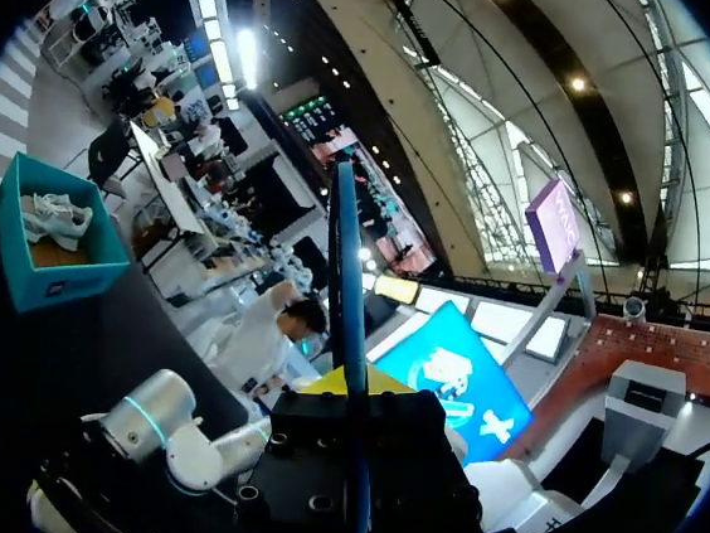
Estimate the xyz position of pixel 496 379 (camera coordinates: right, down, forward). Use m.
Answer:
(0.819, 0.663, 1.293)

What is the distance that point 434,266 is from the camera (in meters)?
6.586

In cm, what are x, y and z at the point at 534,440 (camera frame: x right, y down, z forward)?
(144.9, 142.5, 144.9)

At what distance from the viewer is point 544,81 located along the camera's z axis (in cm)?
277.6

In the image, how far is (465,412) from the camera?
49.36 inches

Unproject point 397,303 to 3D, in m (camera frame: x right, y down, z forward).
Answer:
(0.963, 0.837, 6.016)

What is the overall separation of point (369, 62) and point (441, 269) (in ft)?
17.622

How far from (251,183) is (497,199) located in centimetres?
569.1

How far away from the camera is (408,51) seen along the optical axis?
4.646 m

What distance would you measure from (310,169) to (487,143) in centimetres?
421.6

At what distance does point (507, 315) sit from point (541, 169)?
2.999m

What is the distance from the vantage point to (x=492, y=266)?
18.024 ft

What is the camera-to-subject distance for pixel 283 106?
5818 mm

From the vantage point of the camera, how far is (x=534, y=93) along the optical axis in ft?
10.380

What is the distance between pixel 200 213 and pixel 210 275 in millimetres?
683

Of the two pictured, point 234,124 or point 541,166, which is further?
point 234,124

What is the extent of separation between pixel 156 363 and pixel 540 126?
551.1 cm

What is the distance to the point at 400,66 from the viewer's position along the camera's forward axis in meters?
4.902

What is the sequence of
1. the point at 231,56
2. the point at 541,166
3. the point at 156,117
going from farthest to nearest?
the point at 231,56 → the point at 541,166 → the point at 156,117

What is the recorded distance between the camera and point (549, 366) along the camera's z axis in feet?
6.730

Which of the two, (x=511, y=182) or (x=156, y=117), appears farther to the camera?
(x=511, y=182)

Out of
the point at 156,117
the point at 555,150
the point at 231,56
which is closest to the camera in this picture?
the point at 156,117
